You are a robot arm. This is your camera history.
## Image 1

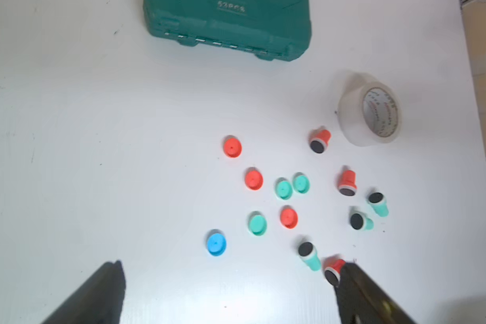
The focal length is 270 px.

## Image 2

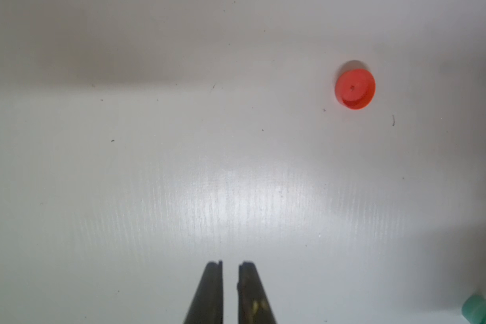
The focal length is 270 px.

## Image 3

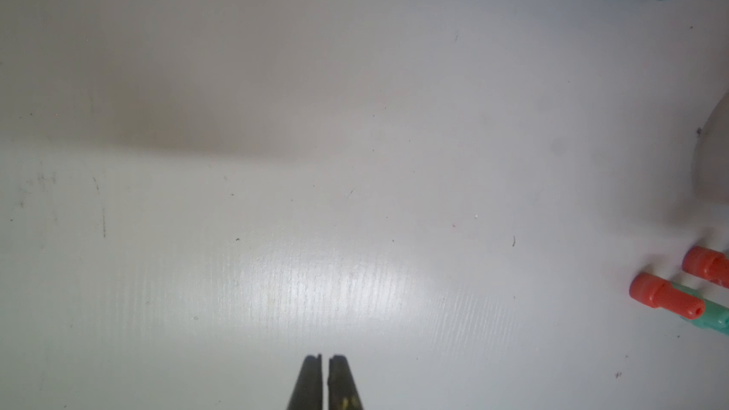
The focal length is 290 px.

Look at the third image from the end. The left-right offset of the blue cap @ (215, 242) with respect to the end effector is 0.020 metres to the left.
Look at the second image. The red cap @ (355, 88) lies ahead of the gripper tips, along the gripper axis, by 0.116 metres.
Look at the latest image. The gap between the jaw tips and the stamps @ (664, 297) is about 0.345 metres.
